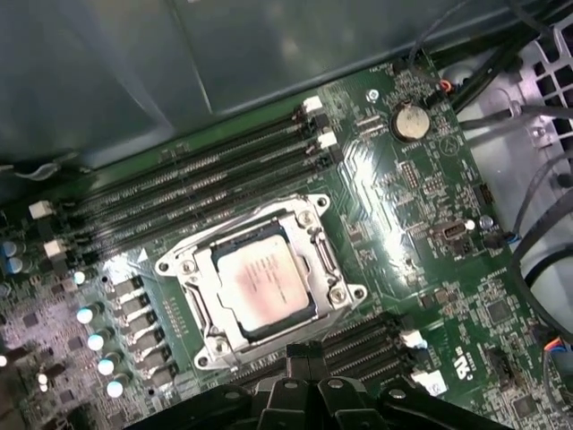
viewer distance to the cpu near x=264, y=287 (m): 0.19
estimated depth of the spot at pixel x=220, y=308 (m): 0.19
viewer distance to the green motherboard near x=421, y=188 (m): 0.21
